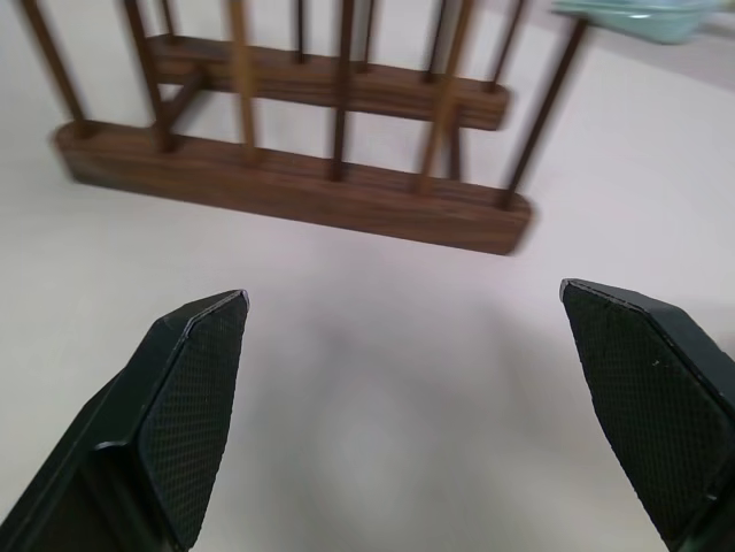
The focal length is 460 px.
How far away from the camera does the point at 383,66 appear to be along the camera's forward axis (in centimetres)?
26.7

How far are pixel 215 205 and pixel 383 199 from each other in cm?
7.1

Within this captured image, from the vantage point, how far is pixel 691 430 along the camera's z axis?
0.063m

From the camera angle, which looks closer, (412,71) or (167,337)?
(167,337)

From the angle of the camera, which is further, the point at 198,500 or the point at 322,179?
the point at 322,179

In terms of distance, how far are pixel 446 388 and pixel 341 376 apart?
34 mm

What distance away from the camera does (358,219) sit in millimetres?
188

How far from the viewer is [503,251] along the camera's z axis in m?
0.189

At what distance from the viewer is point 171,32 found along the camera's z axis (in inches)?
10.06

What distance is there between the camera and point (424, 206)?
0.604ft

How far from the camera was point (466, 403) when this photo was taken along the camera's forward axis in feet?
0.462

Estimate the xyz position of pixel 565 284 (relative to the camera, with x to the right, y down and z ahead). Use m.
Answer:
(0.046, 0.002, 0.102)

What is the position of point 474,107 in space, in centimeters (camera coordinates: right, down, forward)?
(6.6, -9.7, 26.1)

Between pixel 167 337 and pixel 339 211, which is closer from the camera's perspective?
pixel 167 337

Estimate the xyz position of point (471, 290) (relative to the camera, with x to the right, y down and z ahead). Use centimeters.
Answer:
(4.2, 0.6, 17.5)

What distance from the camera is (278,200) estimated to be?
0.615 feet

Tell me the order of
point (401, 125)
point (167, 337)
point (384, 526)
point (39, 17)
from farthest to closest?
point (401, 125) > point (39, 17) > point (384, 526) > point (167, 337)

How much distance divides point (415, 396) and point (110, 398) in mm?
99

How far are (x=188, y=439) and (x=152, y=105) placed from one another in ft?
0.517

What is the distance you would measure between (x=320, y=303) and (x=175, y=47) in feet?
0.624

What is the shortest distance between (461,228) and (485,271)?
20 mm

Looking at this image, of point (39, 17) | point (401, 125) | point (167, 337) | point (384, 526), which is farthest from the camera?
point (401, 125)

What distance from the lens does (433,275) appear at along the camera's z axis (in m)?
0.179
